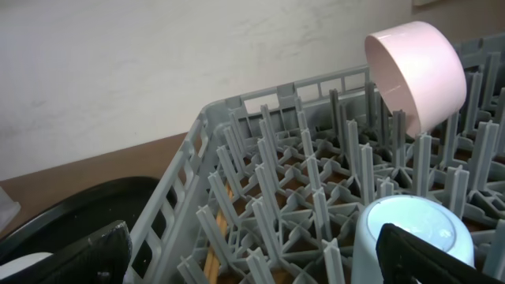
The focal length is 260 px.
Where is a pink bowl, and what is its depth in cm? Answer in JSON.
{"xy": [414, 75], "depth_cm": 22.0}
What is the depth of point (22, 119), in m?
0.64
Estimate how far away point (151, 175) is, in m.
0.52
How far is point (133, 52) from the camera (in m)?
0.56
